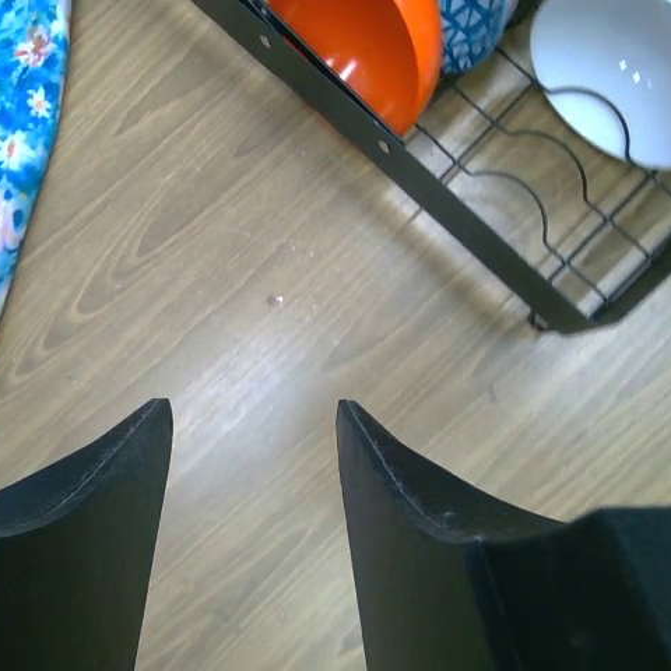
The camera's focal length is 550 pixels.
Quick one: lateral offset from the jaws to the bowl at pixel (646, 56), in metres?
Centering the tool tip on the bowl at pixel (646, 56) calls for a sideways translation of 0.197 metres to the right.
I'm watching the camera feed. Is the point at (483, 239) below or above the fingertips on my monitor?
The point at (483, 239) appears above the fingertips in the shot.
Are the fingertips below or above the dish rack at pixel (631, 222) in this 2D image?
In the 2D image, the fingertips are below the dish rack at pixel (631, 222).
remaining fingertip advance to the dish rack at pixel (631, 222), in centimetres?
Depth-wise, along the approach, the dish rack at pixel (631, 222) lies in front of the fingers by 19.6 centimetres.
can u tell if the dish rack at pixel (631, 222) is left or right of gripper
Compared with the jaws, the dish rack at pixel (631, 222) is off to the right.
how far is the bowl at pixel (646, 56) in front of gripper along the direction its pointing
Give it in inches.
To be level with the bowl at pixel (646, 56), the gripper must still advance 8.2 inches.
